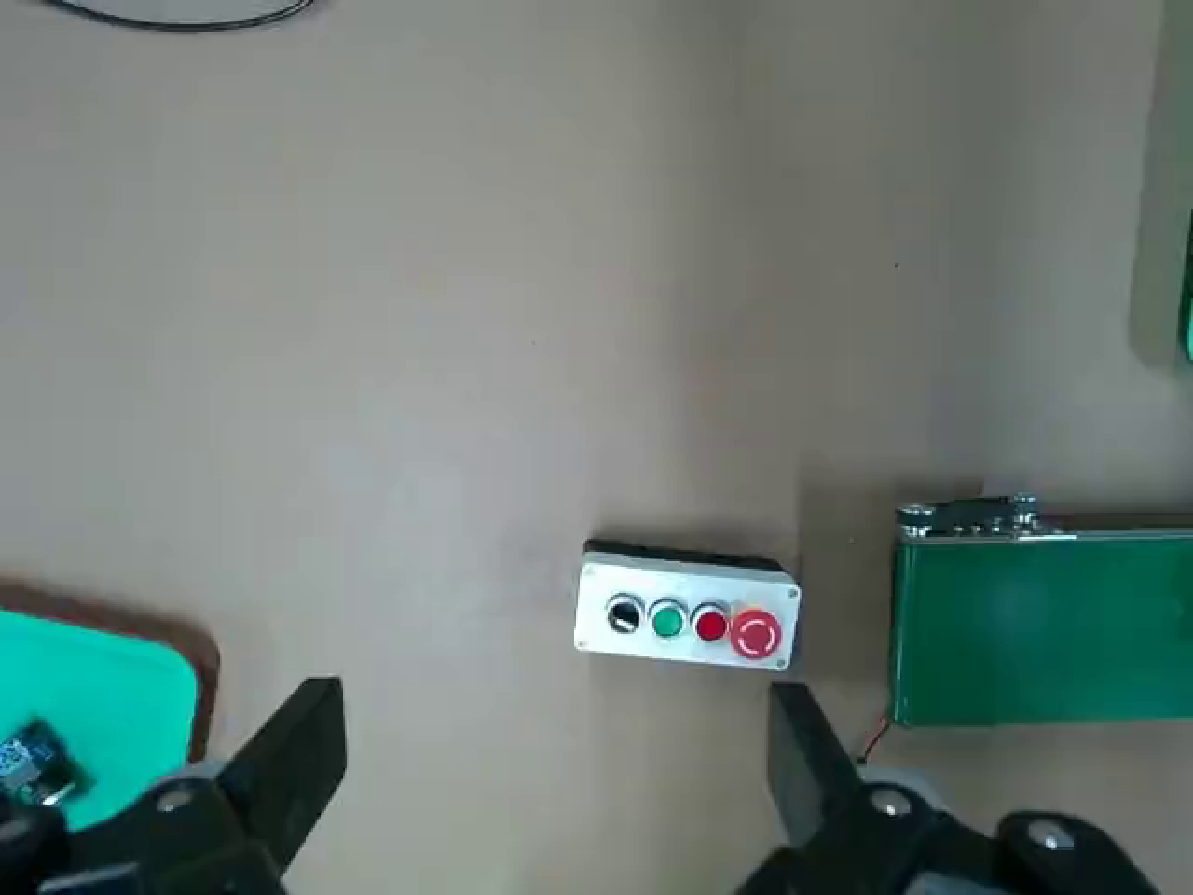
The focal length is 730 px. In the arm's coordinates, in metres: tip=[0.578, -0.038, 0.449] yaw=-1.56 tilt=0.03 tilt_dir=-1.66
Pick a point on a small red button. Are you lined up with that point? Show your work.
Small red button: pixel (755, 633)
Where the gripper would land: (580, 448)
Gap right in the image: about 0.131 m
Gap up in the image: about -0.129 m
Image right, in the arm's axes = (cos(yaw), sin(yaw)) = (cos(-1.56), sin(-1.56)) = (0.011, -1.000)
Image up, in the arm's axes = (-sin(yaw), cos(yaw)) = (1.000, 0.011)
Move = gap right * image right + gap up * image up = 0.131 * (0.011, -1.000) + (-0.129) * (1.000, 0.011) = (-0.128, -0.132) m
Goal = tip + move = (0.578, -0.038) + (-0.128, -0.132) = (0.450, -0.170) m
Distance to move = sqrt((-0.128)^2 + (-0.132)^2) = 0.184 m
Lined up (within 0.02 m)? 0.184 >= 0.02, so no
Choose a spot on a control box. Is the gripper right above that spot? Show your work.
Control box: pixel (647, 601)
Where the gripper would land: (580, 448)
Gap right in the image: about 0.052 m
Gap up in the image: about -0.111 m
Image right, in the arm's axes = (cos(yaw), sin(yaw)) = (cos(-1.56), sin(-1.56)) = (0.011, -1.000)
Image up, in the arm's axes = (-sin(yaw), cos(yaw)) = (1.000, 0.011)
Move = gap right * image right + gap up * image up = 0.052 * (0.011, -1.000) + (-0.111) * (1.000, 0.011) = (-0.110, -0.053) m
Goal = tip + move = (0.578, -0.038) + (-0.110, -0.053) = (0.468, -0.091) m
Distance to move = sqrt((-0.110)^2 + (-0.053)^2) = 0.122 m
Lined up (within 0.02 m)? 0.122 >= 0.02, so no
